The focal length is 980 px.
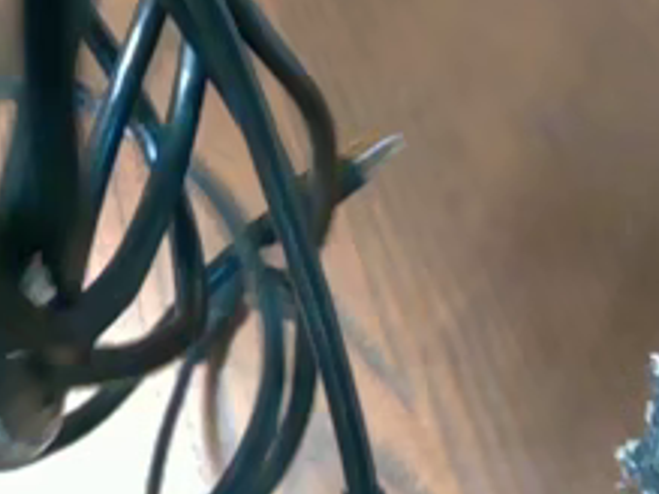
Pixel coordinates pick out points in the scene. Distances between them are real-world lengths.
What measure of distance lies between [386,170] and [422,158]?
0.017 m

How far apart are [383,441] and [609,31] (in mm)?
217

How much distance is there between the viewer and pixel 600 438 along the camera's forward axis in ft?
1.365

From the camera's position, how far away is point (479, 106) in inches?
18.41

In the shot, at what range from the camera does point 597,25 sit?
480 millimetres

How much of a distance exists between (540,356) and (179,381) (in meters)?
0.148

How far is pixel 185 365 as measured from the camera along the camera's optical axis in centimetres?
42.9

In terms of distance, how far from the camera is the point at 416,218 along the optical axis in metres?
0.450

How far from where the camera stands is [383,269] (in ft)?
1.452

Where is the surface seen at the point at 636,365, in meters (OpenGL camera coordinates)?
(0.117, -0.045, -0.426)

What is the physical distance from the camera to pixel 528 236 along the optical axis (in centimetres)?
44.5

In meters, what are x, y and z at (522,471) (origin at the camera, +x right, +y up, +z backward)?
(0.071, -0.085, -0.412)

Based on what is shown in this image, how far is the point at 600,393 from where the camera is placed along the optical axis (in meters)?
0.422

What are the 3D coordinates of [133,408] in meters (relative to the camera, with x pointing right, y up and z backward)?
(-0.085, -0.069, -0.424)

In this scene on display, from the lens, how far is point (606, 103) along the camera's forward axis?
1.527 feet
